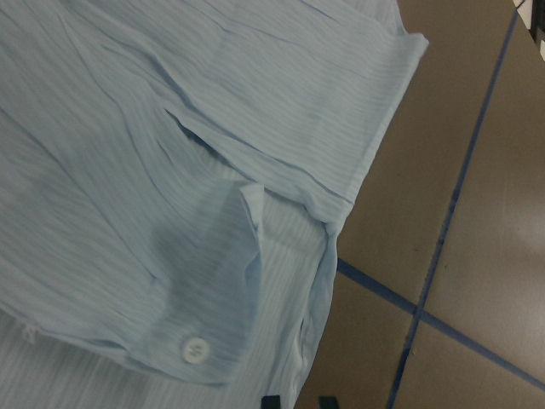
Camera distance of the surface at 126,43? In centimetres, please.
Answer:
21.4 cm.
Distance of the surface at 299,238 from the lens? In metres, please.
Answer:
0.277 m.
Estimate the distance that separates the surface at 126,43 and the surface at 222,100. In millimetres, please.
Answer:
62 mm.
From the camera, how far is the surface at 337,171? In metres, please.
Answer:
0.297 m.
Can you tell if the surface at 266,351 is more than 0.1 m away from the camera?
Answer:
Yes.
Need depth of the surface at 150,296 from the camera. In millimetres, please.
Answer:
223 mm.
